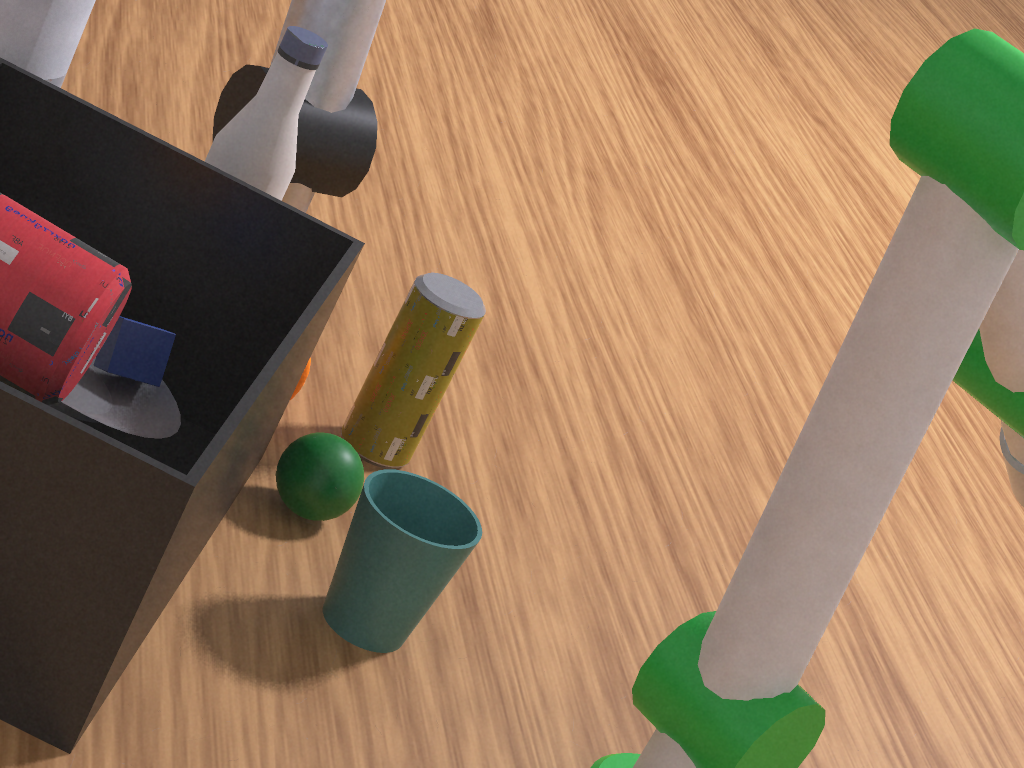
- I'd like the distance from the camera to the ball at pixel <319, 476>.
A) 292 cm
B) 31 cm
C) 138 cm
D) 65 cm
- C
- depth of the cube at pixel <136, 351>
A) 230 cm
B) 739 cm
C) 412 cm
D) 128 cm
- D
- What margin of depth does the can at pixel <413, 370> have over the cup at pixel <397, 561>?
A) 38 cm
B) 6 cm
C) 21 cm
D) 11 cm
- C
